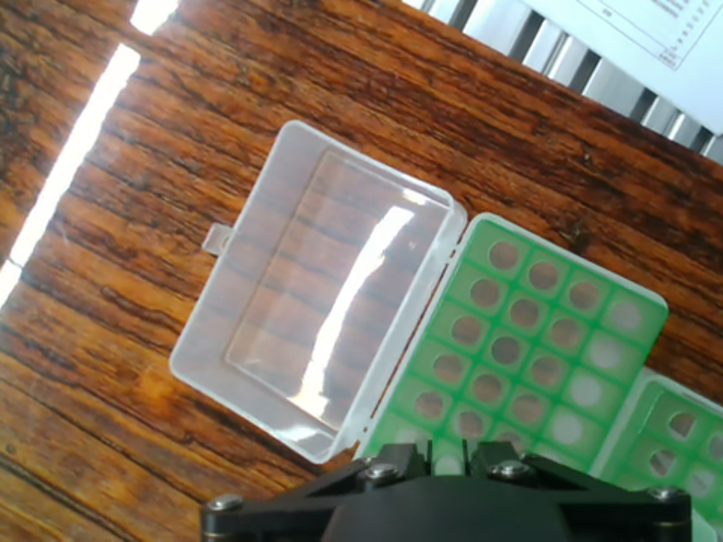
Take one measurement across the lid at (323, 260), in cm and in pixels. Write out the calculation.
True size ≈ 16.2 cm
Opposite edges: (245, 416), (373, 161)
Size in the image = sqrt((373 - 245)^2 + (416 - 161)^2) = 285 px
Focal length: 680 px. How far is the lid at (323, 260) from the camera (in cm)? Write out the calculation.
Depth = focal length * true size / size in the image = 680 * 16.2 / 285 = 38.7 cm
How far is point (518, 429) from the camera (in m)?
0.274
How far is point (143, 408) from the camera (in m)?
0.410
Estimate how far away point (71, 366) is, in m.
0.410
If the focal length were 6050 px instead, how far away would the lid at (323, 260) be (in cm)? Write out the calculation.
Depth = focal length * true size / size in the image = 6050 * 16.2 / 285 = 343.9 cm
